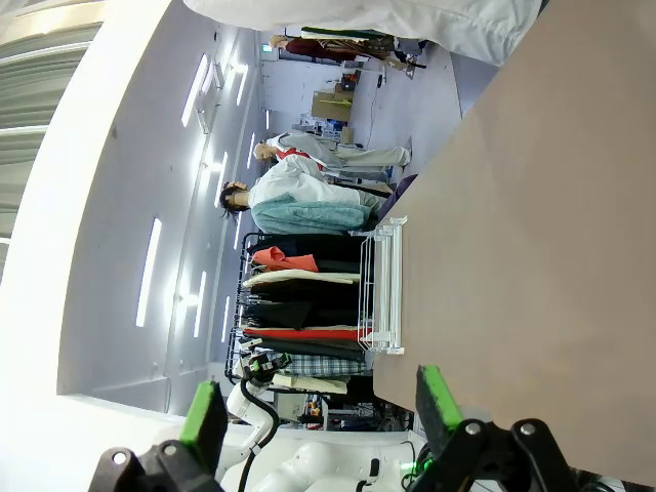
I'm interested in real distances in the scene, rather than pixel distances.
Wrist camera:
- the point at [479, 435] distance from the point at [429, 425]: 2.5 cm
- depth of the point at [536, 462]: 7.4 cm
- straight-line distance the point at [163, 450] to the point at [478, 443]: 8.6 cm
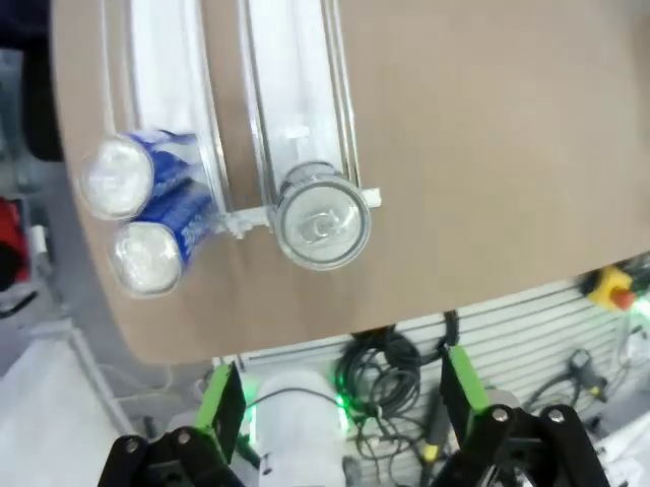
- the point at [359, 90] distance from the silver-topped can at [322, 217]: 17.9 cm
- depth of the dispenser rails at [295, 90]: 30.7 cm
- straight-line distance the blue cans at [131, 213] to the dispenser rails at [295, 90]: 18.9 cm
